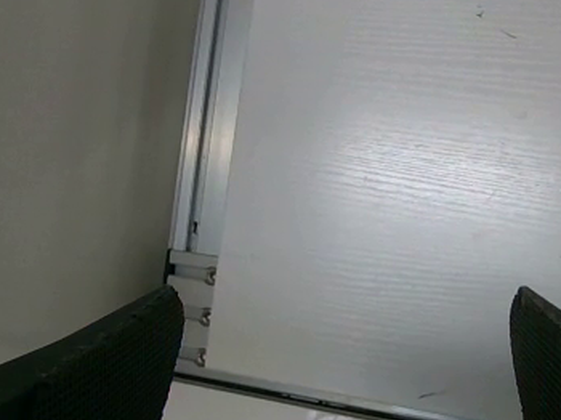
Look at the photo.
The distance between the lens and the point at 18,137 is 49 cm.
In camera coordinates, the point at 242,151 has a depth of 44 cm.
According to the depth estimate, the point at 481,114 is 39 cm from the camera.
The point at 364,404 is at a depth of 40 cm.
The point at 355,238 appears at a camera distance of 41 cm.
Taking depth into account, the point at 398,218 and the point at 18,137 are 29 cm apart.
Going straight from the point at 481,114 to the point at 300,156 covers 12 cm.
